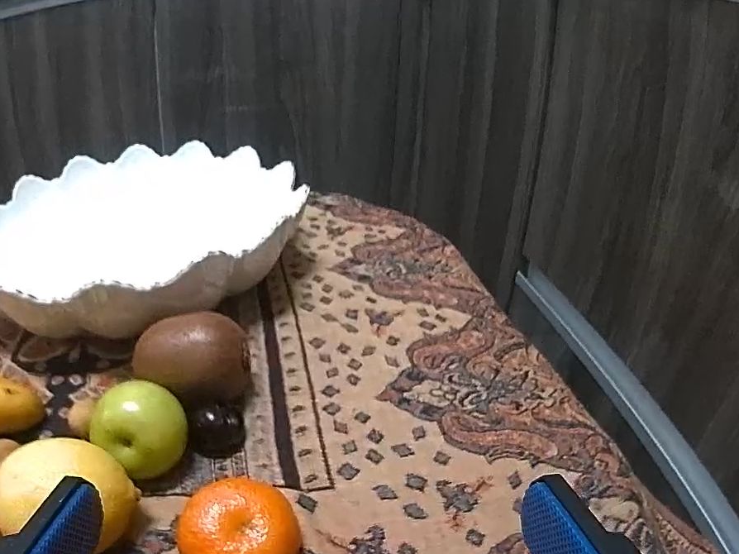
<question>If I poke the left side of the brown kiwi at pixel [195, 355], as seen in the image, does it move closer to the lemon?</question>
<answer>No.</answer>
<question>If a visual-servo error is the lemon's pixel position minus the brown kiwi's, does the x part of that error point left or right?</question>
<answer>Left.</answer>
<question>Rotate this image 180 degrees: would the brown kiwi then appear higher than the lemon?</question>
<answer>No.</answer>
